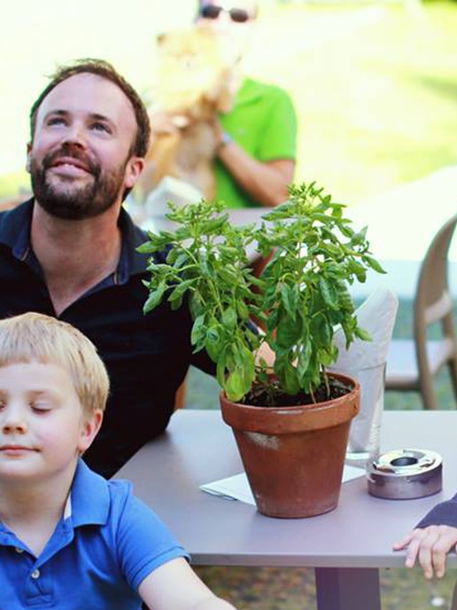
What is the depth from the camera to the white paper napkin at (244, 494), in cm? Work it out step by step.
Edge pixels: (200, 488), (363, 476)
Physical size across the line of sight ≈ 28.6 cm
Size in the image = √((363 − 200)² + (488 − 476)²) = 163 px
Focal length ≈ 2220 px
Distance = focal length × physical size / size in the image = 2220 × 28.6 / 163 = 389.5 cm
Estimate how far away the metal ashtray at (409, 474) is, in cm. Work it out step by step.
Edge pixels: (367, 474), (442, 474)
Physical size across the line of sight ≈ 12.9 cm
Size in the image = 442 − 367 = 75 px
Distance = focal length × physical size / size in the image = 2220 × 12.9 / 75 = 381.8 cm
